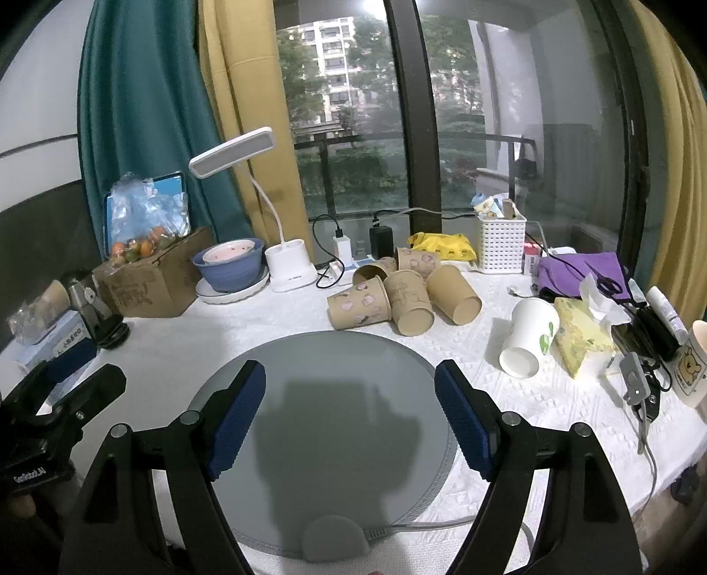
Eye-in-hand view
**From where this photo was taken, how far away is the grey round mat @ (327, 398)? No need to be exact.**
The grey round mat @ (327, 398) is at a depth of 30 centimeters.

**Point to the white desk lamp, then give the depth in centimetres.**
(290, 265), 59 centimeters

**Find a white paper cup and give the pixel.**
(528, 338)

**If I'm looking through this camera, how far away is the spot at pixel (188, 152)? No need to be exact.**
The depth at the spot at pixel (188, 152) is 53 centimeters.

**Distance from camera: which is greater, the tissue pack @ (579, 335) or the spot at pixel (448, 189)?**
Of the tissue pack @ (579, 335) and the spot at pixel (448, 189), the camera is farther from the spot at pixel (448, 189).

